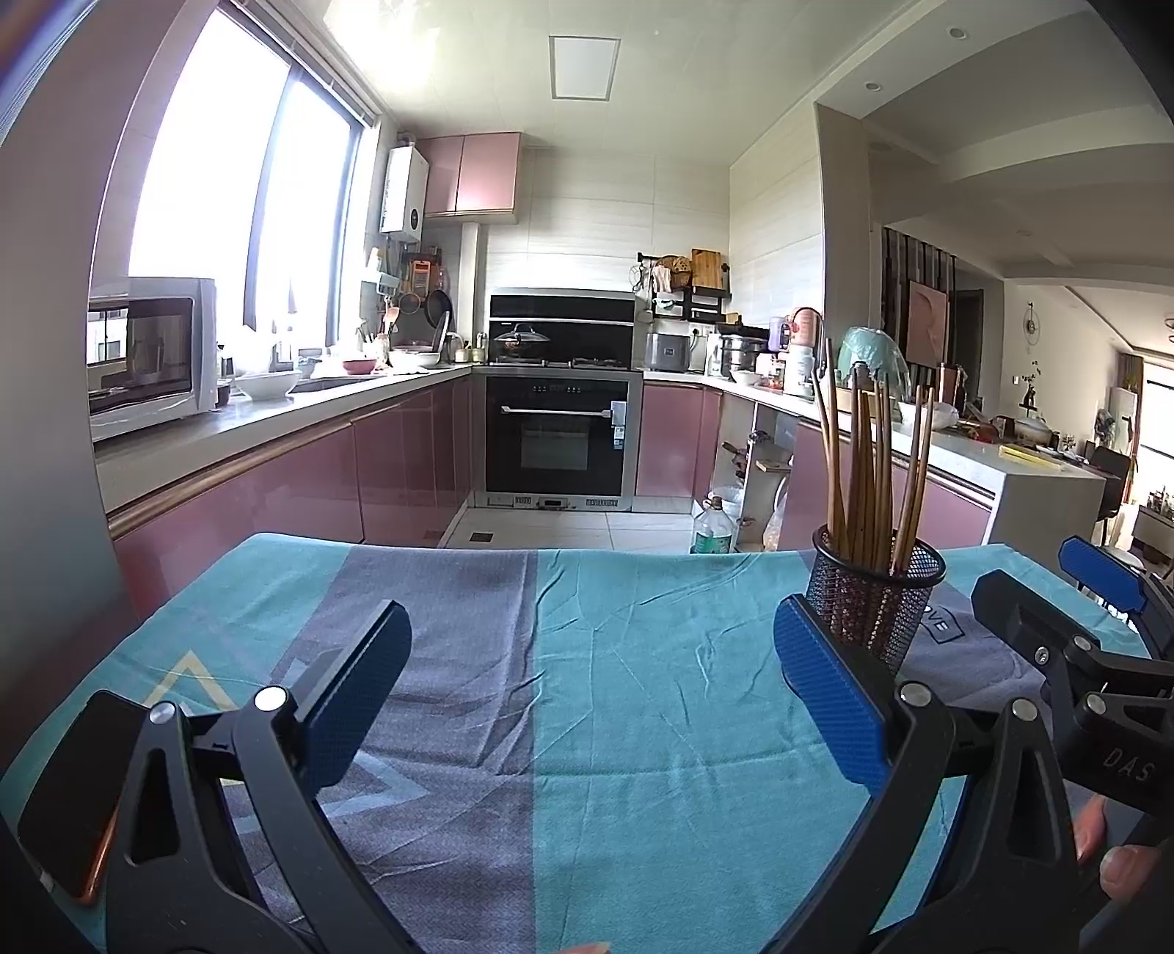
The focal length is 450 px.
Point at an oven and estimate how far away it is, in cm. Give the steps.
Position in the image: (556, 445)
Edge pixels: (477, 435), (637, 441)
Apparent span = √((637 - 477)² + (441 - 435)²) = 160 px
Real span ≈ 86.4 cm
Depth = focal length × real span / apparent span = 450 × 86.4 / 160 = 243.0 cm
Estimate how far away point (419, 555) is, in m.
0.37
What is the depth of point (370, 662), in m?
0.08
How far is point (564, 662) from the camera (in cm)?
26.8
